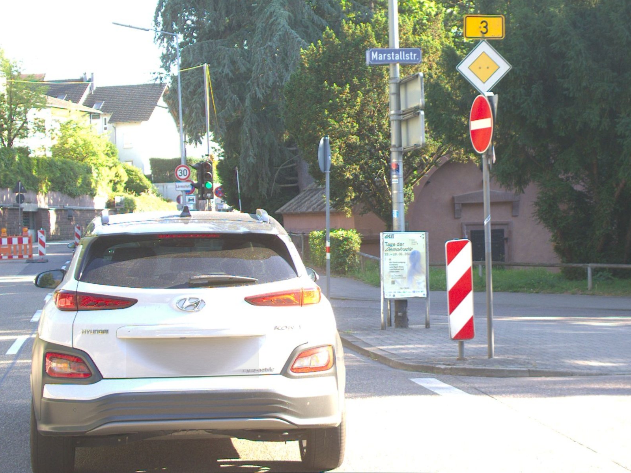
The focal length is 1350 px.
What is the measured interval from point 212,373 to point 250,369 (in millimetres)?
228

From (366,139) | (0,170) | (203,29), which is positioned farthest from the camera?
(0,170)

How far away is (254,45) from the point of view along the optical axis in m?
54.3

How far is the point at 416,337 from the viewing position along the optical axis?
656 inches

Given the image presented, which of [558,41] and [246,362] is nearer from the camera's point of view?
[246,362]

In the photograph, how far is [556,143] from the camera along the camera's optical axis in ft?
97.2

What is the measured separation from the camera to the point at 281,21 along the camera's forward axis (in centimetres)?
5163

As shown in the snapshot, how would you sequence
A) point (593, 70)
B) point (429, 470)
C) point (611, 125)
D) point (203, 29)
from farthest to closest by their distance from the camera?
point (203, 29) → point (611, 125) → point (593, 70) → point (429, 470)

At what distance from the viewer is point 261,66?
5206cm

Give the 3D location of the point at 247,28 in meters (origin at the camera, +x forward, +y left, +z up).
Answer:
(55.93, 2.81, 8.58)

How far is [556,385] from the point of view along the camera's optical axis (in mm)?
12746

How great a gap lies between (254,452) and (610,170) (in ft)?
77.2

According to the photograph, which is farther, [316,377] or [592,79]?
[592,79]

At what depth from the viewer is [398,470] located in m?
8.13

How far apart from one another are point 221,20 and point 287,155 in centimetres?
599

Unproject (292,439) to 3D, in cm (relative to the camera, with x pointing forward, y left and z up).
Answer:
(699, 12, -104)

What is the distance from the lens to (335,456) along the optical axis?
733 cm

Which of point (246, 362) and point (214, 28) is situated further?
point (214, 28)

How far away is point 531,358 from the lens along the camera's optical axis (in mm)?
14239

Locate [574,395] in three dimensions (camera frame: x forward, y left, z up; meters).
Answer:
(11.81, -2.25, -1.38)

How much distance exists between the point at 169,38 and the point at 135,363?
52.5 meters

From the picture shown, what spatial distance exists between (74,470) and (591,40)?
21.5 meters

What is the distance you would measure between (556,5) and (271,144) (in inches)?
1007
